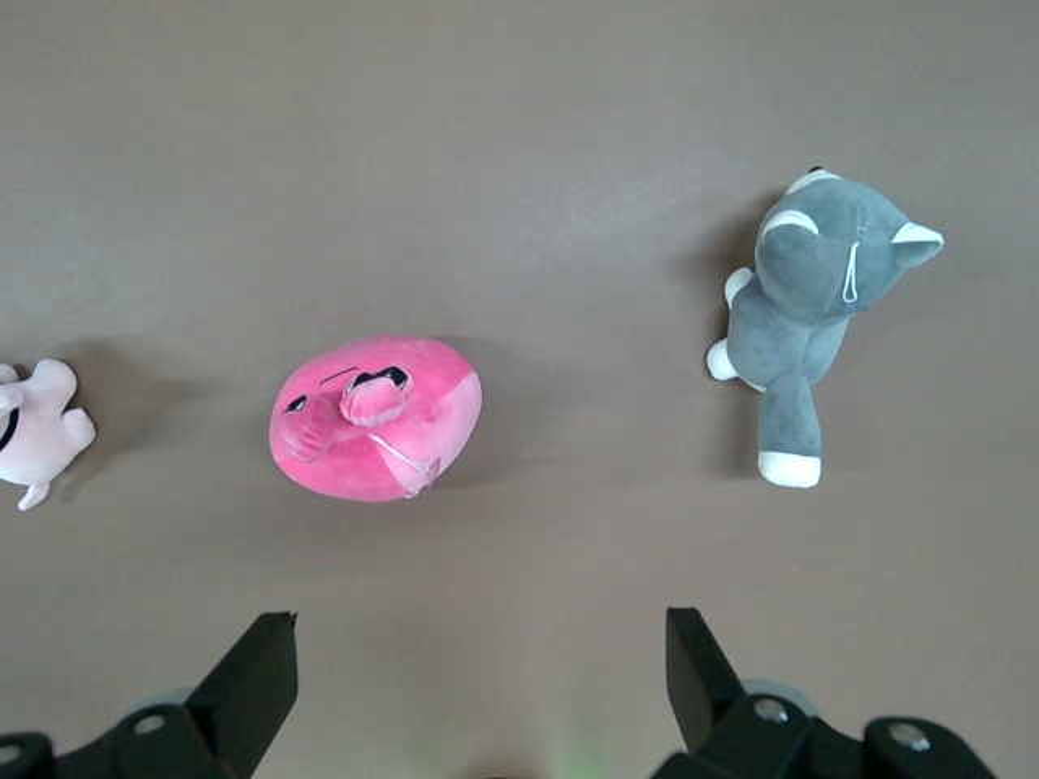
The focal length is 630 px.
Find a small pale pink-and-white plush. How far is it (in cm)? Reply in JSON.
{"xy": [33, 427], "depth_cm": 57.9}
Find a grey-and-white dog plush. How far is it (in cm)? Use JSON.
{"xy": [812, 317], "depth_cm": 52.0}
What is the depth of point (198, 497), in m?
0.656
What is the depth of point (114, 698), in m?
0.689
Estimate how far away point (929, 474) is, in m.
0.657
